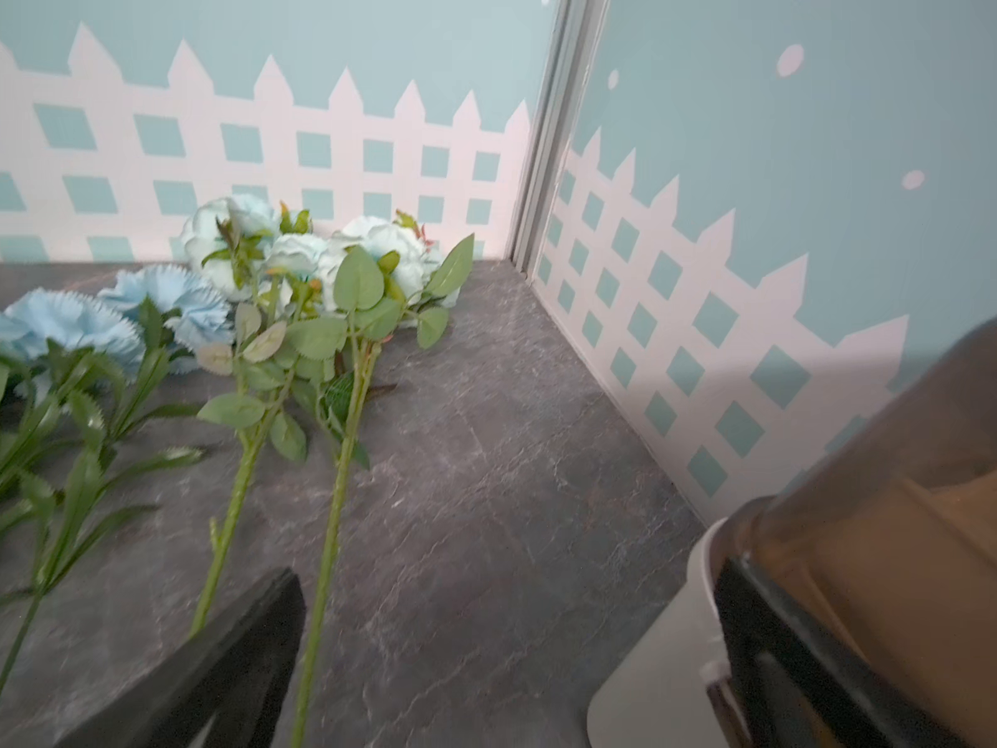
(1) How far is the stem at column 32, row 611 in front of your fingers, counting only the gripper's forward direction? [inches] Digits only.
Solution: 1.8
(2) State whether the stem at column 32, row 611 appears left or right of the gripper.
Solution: left
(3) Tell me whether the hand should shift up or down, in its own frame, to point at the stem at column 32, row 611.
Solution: down
